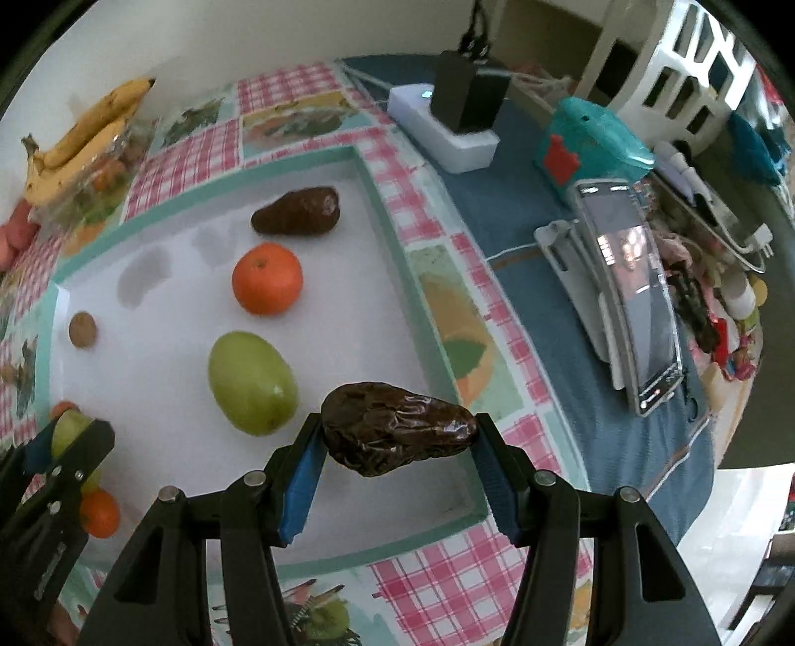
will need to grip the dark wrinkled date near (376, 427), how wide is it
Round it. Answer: about 1 inch
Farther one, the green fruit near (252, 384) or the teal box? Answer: the teal box
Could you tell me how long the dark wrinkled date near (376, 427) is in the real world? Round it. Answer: about 2 inches
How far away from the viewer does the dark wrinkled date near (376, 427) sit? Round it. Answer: about 4 inches
